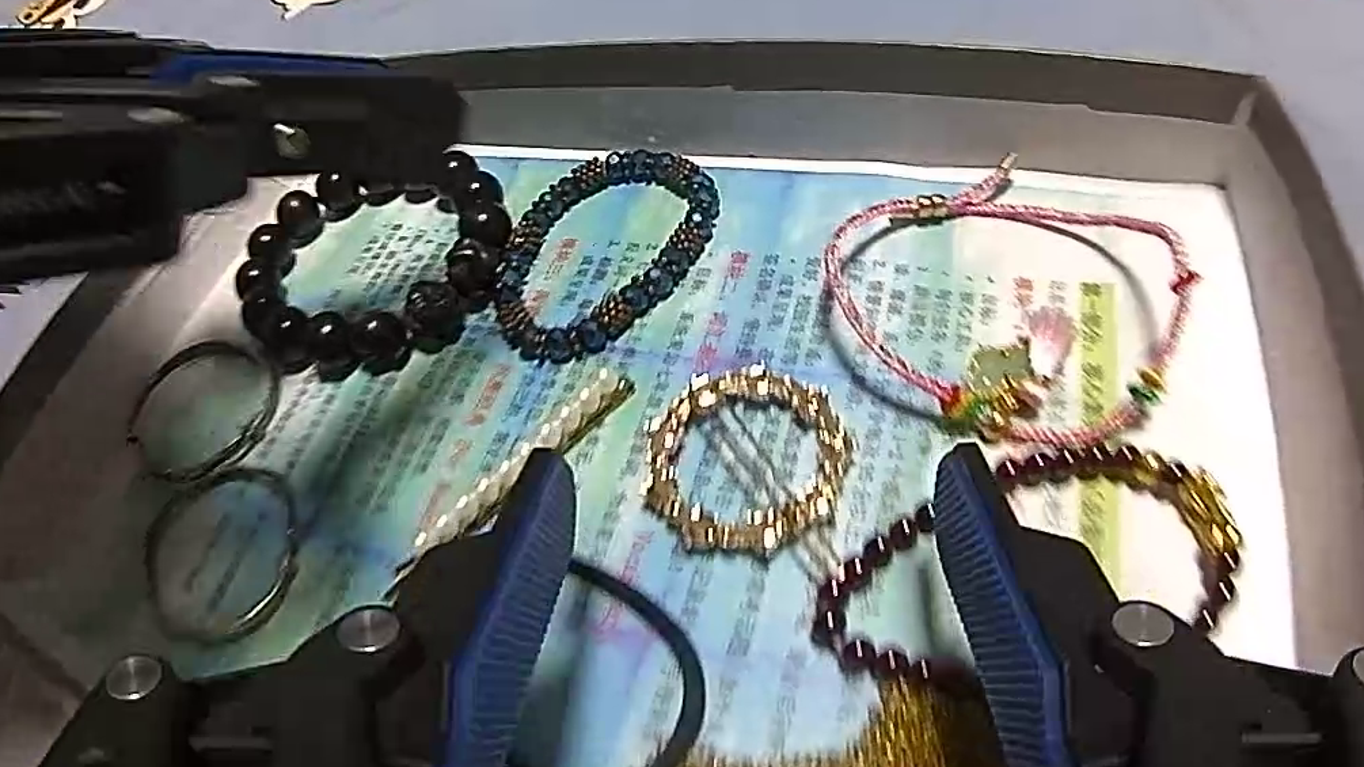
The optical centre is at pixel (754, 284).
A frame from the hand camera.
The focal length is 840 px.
What is the position of the gold round hair clip expressed in the camera frame? Axes: x right, y down, z forward. Answer in centimetres.

(0.7, 4.7, 14.8)

